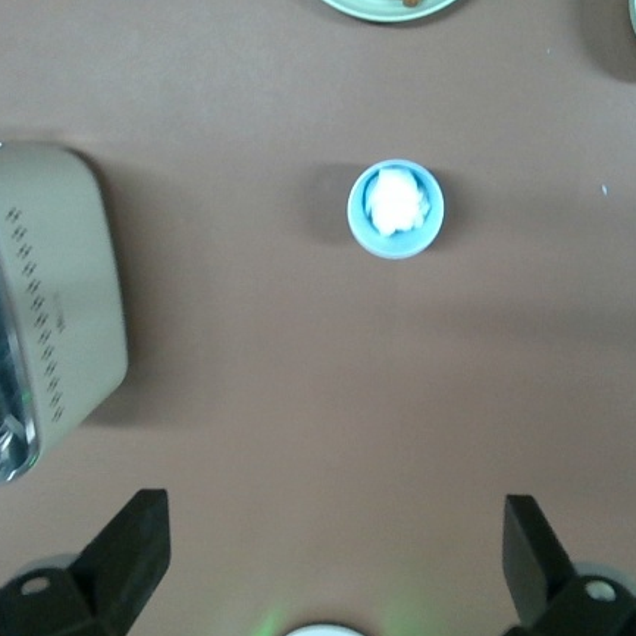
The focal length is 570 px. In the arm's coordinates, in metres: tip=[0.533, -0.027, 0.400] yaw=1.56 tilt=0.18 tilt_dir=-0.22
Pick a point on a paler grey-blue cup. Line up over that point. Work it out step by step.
Paler grey-blue cup: pixel (395, 209)
Where the gripper would land: (377, 265)
Gap right in the picture ≈ 0.018 m
Gap up in the picture ≈ 0.057 m
Picture right, in the arm's axes = (cos(yaw), sin(yaw)) = (cos(1.56), sin(1.56)) = (0.011, 1.000)
Picture up, in the arm's axes = (-sin(yaw), cos(yaw)) = (-1.000, 0.011)
Move = gap right × picture right + gap up × picture up = 0.018 × (0.011, 1.000) + 0.057 × (-1.000, 0.011) = (-0.057, 0.019) m
Target = tip + move = (0.533, -0.027) + (-0.057, 0.019) = (0.476, -0.008) m
Length of the move = √((-0.057)² + 0.019²) = 0.060 m
Lined up already (within 0.02 m)? 0.060 ≥ 0.02, so no
